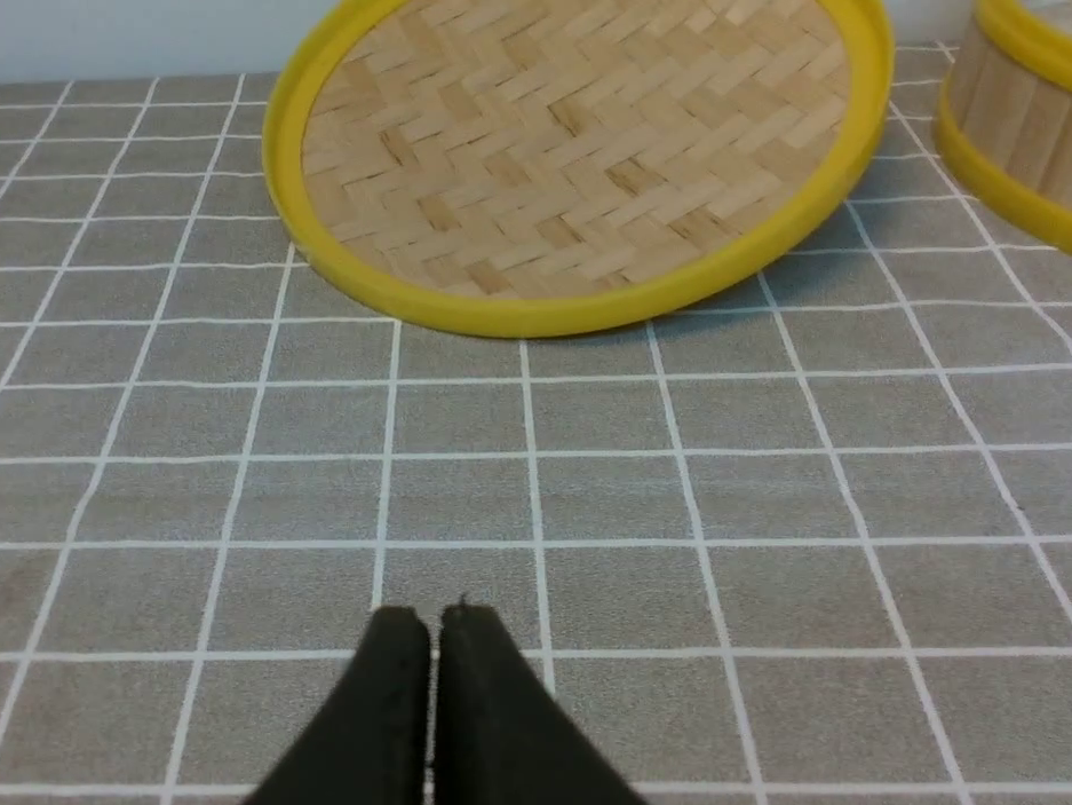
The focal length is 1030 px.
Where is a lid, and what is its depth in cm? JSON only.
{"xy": [580, 160], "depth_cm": 42.8}
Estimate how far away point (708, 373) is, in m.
0.362
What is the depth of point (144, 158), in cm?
50.6
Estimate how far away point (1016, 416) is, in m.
0.339
